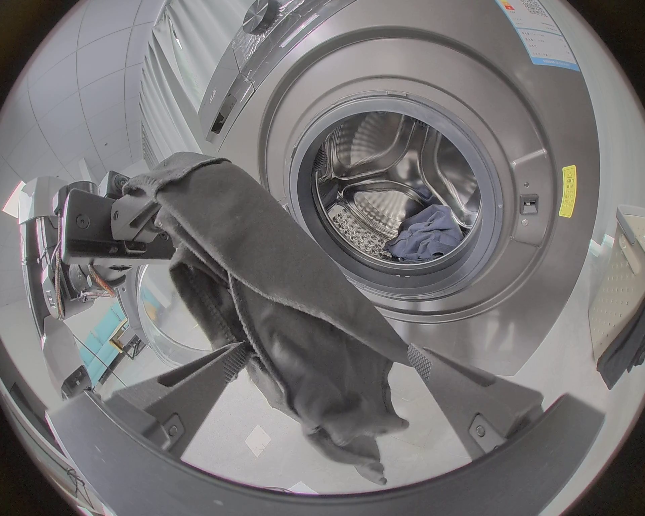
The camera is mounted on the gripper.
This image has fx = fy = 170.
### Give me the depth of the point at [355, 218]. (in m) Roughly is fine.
about 0.59 meters

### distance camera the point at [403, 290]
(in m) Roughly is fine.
about 0.31 meters

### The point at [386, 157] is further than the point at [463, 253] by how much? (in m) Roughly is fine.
about 0.18 meters

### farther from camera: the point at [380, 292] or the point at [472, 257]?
the point at [380, 292]

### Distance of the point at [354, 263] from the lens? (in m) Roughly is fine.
about 0.38 meters

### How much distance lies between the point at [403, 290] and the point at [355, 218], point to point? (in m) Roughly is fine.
about 0.35 meters

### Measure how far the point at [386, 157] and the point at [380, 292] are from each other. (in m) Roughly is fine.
about 0.35 meters

